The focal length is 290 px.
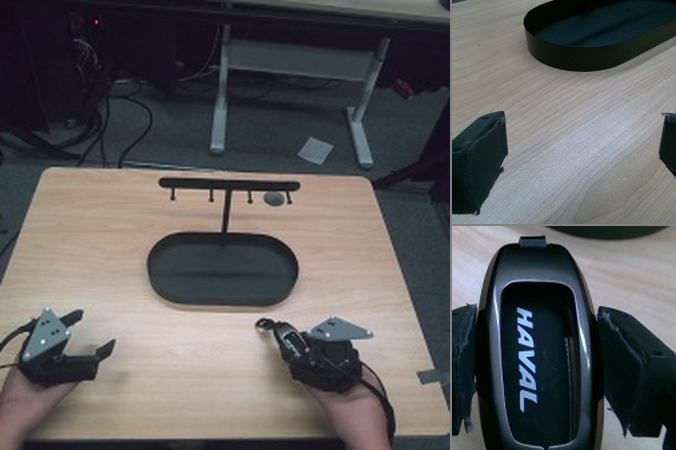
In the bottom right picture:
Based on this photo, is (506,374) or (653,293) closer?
(506,374)

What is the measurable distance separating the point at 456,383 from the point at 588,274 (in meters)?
0.133

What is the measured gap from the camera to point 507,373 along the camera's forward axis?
0.083 m

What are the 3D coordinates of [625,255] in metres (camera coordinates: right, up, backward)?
(0.039, 0.053, -0.194)

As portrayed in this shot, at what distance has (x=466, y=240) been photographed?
18.3cm

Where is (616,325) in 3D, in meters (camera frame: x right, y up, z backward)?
(0.015, 0.004, -0.087)

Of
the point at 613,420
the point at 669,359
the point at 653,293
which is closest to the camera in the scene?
the point at 669,359

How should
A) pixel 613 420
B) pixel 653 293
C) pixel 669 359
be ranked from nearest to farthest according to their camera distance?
pixel 669 359 < pixel 613 420 < pixel 653 293

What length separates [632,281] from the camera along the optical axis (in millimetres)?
186

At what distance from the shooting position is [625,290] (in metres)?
0.183

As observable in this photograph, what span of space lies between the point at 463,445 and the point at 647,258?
0.155 meters

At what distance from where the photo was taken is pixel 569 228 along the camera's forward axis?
18.9 cm

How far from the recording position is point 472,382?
8.5 cm

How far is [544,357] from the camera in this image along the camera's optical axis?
0.087 metres

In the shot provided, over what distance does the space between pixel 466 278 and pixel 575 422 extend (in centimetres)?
12.4

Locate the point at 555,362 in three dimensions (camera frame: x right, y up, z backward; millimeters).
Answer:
(-3, -7, -87)

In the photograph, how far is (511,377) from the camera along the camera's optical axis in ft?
0.273

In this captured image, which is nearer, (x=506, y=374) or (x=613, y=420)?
(x=506, y=374)

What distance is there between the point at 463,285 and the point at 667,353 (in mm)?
132

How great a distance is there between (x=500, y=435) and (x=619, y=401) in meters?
0.034

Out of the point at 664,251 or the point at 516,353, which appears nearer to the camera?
the point at 516,353

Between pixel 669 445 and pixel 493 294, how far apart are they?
0.195ft

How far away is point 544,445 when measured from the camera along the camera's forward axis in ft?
0.260
